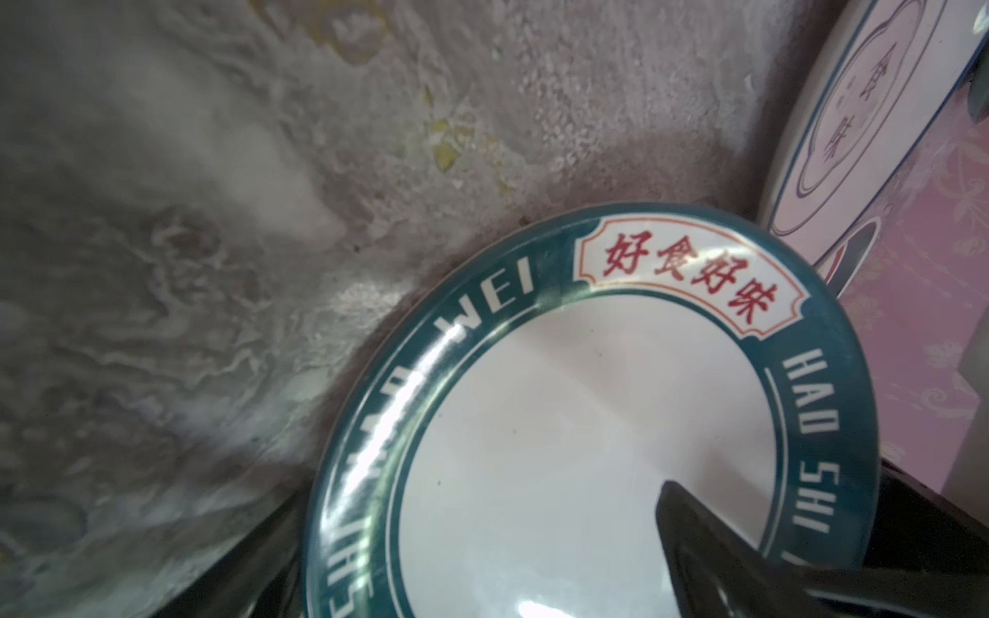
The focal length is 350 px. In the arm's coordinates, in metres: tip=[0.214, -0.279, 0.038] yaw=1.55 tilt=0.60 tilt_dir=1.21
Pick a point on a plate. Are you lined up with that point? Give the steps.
Plate: at (551, 443)
Where the gripper would land if lowered straight down: (472, 479)
Error right in the picture ≈ 0.026 m
Error up in the picture ≈ -0.001 m
Picture right, in the arm's axes = (cos(yaw), sin(yaw)) = (cos(1.55), sin(1.55)) = (0.021, 1.000)
Picture up, in the arm's axes = (-sin(yaw), cos(yaw)) = (-1.000, 0.021)
Move = error right × picture right + error up × picture up = 0.026 × (0.021, 1.000) + (-0.001) × (-1.000, 0.021) = (0.002, 0.026) m
New position = tip + move = (0.214, -0.279) + (0.002, 0.026) = (0.216, -0.253) m
Length of the move = √(0.002² + 0.026²) = 0.026 m
Lined up (within 0.02 m)? 0.026 ≥ 0.02, so no
